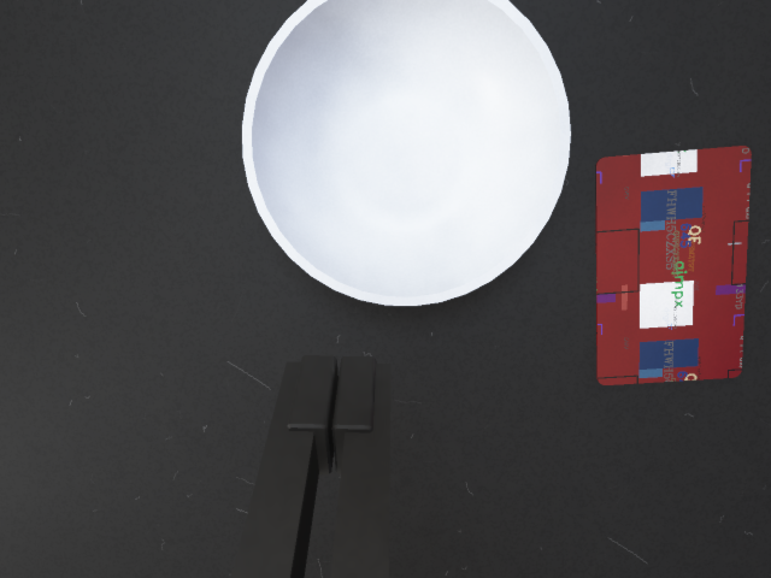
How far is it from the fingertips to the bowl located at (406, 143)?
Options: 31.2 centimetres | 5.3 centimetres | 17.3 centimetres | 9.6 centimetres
9.6 centimetres

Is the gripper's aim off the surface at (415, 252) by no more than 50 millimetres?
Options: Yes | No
Yes

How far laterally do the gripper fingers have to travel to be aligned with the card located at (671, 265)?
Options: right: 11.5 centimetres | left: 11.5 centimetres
right: 11.5 centimetres

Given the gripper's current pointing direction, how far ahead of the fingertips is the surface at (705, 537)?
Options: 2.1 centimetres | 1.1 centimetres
2.1 centimetres

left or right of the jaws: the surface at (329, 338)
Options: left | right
left

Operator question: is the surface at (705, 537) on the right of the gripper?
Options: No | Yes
Yes

